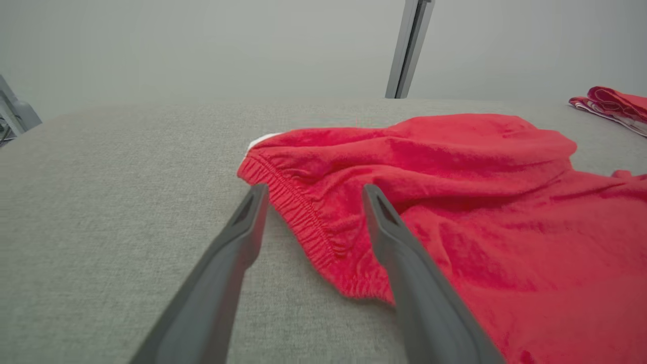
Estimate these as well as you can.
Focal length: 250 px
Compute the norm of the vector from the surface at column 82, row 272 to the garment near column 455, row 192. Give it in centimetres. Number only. 24.9
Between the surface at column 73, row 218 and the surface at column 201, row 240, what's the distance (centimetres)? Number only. 10.6
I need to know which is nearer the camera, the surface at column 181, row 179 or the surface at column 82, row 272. surface at column 82, row 272
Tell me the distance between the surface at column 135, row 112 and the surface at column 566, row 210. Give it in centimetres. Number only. 48.8
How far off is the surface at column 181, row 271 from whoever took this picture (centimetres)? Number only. 15.0
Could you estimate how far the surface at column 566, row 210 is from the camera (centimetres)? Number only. 18.9
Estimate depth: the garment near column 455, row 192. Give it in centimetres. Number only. 17.4
